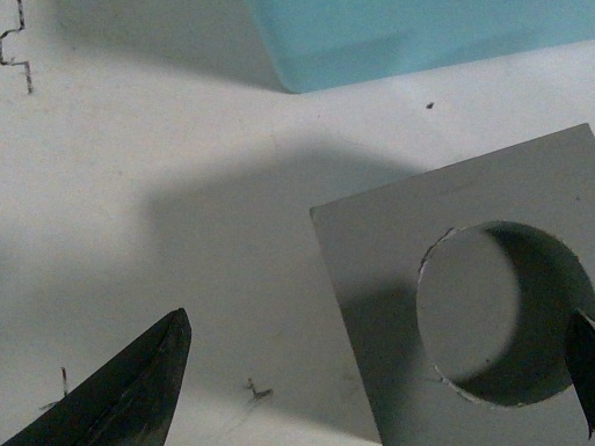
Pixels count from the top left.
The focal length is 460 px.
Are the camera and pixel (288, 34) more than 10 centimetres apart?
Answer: Yes.
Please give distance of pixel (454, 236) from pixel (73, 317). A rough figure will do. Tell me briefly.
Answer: 17 centimetres
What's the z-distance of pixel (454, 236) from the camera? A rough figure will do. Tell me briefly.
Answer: Somewhere near 14 centimetres.
